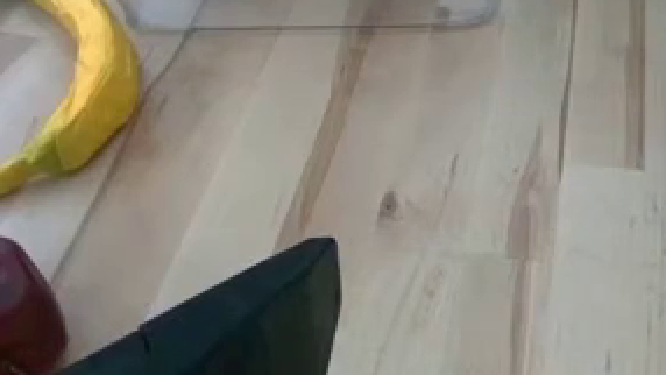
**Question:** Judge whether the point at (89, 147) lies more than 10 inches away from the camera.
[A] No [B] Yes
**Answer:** [B] Yes

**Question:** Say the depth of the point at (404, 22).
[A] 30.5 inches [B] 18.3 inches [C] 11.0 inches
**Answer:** [B] 18.3 inches

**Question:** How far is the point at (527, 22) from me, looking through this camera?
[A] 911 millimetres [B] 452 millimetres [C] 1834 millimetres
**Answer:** [B] 452 millimetres

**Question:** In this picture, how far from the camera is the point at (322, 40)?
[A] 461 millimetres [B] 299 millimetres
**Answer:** [A] 461 millimetres

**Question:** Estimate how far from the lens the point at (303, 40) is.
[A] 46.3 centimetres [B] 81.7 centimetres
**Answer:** [A] 46.3 centimetres

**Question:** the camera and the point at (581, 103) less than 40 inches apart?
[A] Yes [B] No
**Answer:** [A] Yes

